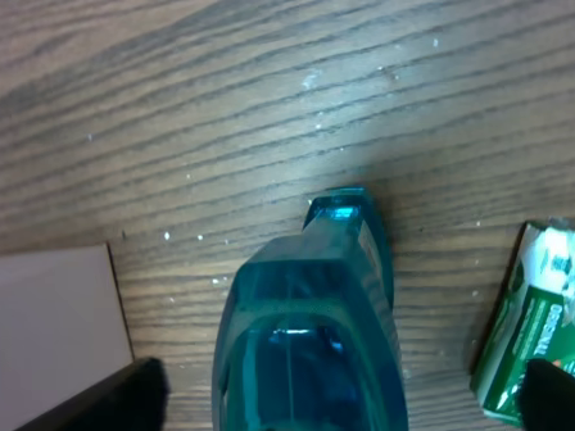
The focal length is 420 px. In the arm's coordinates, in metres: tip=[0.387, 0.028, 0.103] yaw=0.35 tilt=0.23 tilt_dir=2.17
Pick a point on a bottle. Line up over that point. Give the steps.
Bottle: pixel (307, 379)
Going straight down, the gripper lands at: (350, 253)
Offset right in the picture: about -0.004 m
Offset up in the picture: about 0.012 m, after correcting for the viewing angle (in raw pixels, the point is below the landing spot)
Picture right, in the arm's axes = (cos(yaw), sin(yaw)) = (cos(0.35), sin(0.35)) = (0.939, 0.343)
Picture up, in the arm's axes = (-sin(yaw), cos(yaw)) = (-0.343, 0.939)
Move = offset right * picture right + offset up * picture up = -0.004 * (0.939, 0.343) + 0.012 * (-0.343, 0.939) = (-0.008, 0.010) m
Target = tip + move = (0.387, 0.028) + (-0.008, 0.010) = (0.379, 0.038) m
Length of the move = sqrt((-0.008)^2 + 0.010^2) = 0.013 m
Lined up before the move (within 0.02 m)? 0.013 < 0.02, so yes
